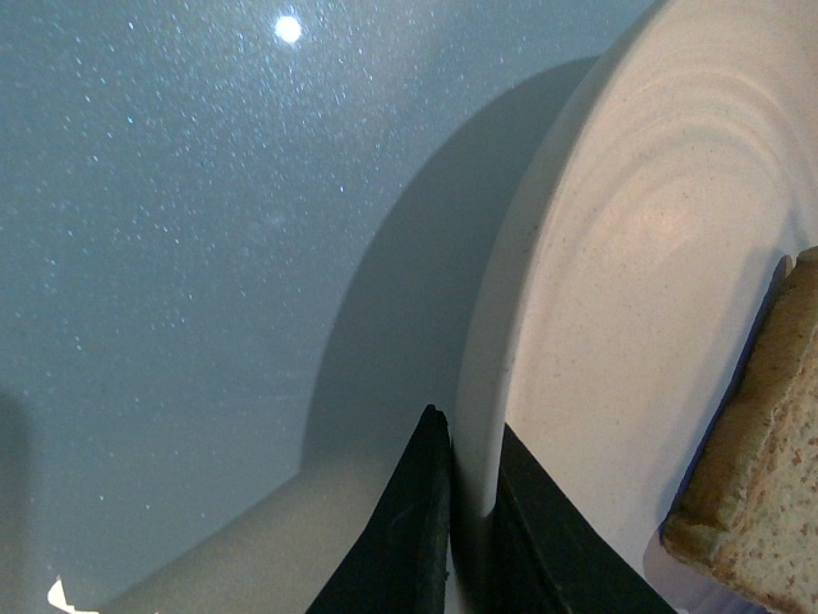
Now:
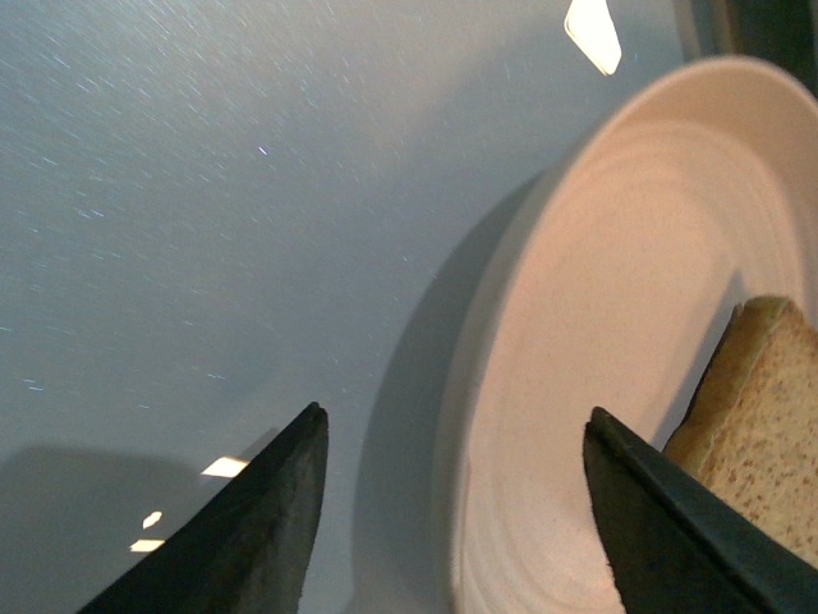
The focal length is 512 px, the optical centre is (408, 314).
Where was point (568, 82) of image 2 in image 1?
out of view
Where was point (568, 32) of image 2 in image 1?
out of view
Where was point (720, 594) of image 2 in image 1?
on the gripper
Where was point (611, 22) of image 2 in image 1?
out of view
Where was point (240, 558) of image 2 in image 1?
on the gripper
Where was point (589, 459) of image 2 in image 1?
on the gripper
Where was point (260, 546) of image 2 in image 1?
on the gripper
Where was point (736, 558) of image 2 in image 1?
on the gripper
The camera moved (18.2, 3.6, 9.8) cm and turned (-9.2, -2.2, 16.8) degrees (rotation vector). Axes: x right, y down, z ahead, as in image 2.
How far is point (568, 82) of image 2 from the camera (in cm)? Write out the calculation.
Same point in image 1: out of view, so can't triangulate
Depth by eye ≈ 15.6 cm
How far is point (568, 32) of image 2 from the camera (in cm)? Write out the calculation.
Same point in image 1: out of view, so can't triangulate
Depth by eye ≈ 15.5 cm
